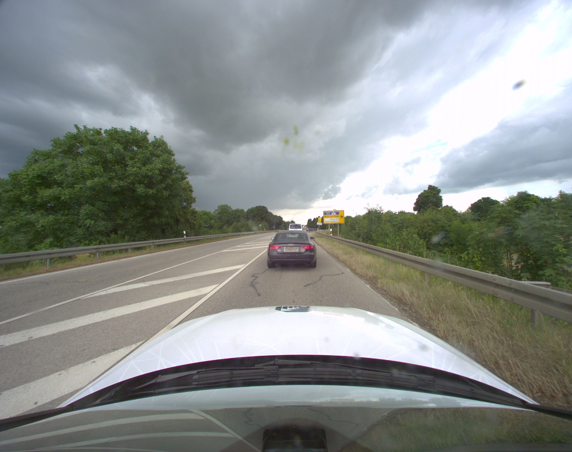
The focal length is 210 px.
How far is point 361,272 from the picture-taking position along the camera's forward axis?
6.68 m

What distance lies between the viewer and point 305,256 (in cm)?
704

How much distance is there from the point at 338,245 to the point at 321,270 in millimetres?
6131

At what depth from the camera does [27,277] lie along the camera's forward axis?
6.89 m

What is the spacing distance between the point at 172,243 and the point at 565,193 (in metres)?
71.5

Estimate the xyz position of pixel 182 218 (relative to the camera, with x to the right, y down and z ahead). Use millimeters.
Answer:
(-12699, -775, 25261)

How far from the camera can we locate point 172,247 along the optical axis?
16.0 meters

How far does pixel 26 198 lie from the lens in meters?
13.0

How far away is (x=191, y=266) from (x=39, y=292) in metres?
3.94

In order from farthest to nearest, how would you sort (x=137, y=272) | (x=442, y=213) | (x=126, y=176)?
(x=442, y=213) > (x=126, y=176) > (x=137, y=272)

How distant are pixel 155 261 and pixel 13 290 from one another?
4.49 metres

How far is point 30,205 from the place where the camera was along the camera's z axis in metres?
13.4

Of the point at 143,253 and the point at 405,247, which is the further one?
the point at 143,253

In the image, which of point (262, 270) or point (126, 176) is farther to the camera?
point (126, 176)

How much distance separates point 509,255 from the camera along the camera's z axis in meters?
5.61

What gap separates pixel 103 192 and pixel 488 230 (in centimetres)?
1902

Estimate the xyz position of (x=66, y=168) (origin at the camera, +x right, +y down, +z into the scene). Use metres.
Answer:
(-14.54, -3.61, 13.90)

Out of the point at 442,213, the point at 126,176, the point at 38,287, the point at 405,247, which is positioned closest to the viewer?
the point at 38,287

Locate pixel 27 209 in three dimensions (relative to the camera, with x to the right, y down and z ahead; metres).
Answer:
(-16.45, -0.92, 13.40)

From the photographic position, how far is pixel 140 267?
8299mm

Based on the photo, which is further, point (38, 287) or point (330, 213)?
point (330, 213)

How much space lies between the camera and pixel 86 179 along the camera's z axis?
13.4 meters

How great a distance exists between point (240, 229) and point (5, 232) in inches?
1169
